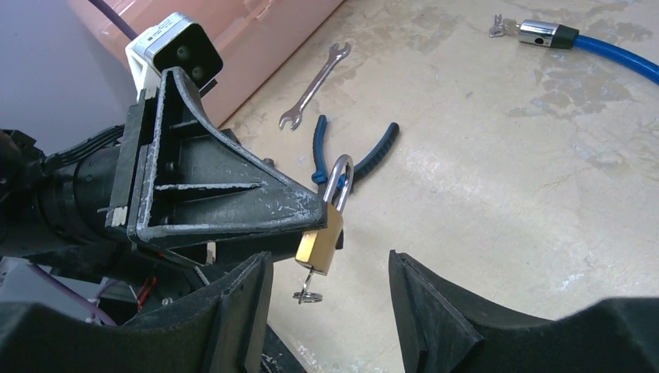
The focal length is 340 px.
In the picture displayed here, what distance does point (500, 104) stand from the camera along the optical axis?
397 mm

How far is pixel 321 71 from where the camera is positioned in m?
0.530

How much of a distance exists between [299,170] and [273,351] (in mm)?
227

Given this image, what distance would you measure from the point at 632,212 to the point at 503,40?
0.843ft

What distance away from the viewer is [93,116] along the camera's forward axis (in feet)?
1.985

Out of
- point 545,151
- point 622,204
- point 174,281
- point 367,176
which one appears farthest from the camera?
point 174,281

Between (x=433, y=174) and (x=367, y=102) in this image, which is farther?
(x=367, y=102)

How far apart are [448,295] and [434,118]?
1.208ft

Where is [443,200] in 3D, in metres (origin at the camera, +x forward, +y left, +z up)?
(0.374, -0.119, -0.011)

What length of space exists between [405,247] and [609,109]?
0.258m

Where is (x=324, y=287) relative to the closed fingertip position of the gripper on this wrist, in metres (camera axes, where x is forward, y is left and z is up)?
(0.235, 0.011, -0.084)

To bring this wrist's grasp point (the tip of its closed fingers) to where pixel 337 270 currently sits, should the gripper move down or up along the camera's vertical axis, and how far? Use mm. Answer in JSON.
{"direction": "down", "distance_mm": 65}

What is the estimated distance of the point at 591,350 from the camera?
0.037m

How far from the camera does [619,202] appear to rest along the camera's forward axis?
1.021 feet

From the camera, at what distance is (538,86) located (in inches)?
15.32

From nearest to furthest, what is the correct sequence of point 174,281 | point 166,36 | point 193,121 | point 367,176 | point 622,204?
point 193,121, point 166,36, point 622,204, point 367,176, point 174,281

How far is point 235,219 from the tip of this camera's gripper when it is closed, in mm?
48

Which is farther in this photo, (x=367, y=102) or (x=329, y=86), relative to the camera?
(x=329, y=86)

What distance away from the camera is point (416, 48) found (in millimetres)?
482

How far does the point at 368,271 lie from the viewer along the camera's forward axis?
1.219ft

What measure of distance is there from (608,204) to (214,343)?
0.372 meters

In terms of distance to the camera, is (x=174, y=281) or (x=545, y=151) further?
(x=174, y=281)

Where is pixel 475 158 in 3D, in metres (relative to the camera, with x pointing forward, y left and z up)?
(0.381, -0.158, 0.036)

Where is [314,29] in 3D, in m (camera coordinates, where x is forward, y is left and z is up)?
(0.572, 0.036, 0.276)

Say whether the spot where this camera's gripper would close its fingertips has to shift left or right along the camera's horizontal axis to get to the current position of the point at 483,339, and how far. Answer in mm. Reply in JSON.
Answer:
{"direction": "right", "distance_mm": 26}

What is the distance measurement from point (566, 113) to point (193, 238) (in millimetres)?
395

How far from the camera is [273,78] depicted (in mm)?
568
